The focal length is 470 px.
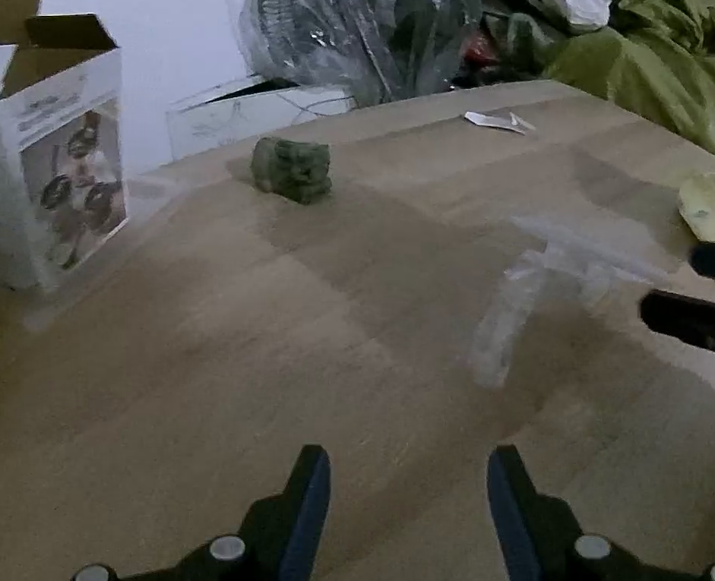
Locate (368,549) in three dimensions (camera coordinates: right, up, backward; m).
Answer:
(0.002, -0.089, -0.144)

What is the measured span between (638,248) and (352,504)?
27.2 cm

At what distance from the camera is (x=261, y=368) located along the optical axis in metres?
0.21

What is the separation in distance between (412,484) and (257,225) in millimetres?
194

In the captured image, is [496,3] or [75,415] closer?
[75,415]

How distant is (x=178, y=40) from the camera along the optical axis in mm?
539

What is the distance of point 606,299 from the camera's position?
25.1 cm

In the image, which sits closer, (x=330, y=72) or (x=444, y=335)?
(x=444, y=335)

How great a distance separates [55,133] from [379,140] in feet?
0.92

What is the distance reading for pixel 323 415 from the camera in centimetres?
18.8

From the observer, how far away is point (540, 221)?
1.029ft

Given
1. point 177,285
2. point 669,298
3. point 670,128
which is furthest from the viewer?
point 670,128

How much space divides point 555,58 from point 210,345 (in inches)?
28.49

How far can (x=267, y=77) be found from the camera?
2.183 feet

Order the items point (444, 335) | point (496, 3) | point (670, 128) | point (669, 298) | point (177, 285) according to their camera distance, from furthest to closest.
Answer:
point (496, 3)
point (670, 128)
point (177, 285)
point (444, 335)
point (669, 298)

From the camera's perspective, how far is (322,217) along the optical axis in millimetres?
305

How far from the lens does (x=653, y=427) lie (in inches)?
7.13

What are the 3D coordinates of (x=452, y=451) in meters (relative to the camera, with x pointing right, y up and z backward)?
(0.037, -0.064, -0.176)

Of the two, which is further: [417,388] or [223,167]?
[223,167]

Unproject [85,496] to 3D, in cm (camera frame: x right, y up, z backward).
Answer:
(-11.1, -7.7, -15.0)

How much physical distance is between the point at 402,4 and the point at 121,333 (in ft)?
1.88

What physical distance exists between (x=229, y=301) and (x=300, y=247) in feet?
0.20

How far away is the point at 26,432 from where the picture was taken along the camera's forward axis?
0.17 meters
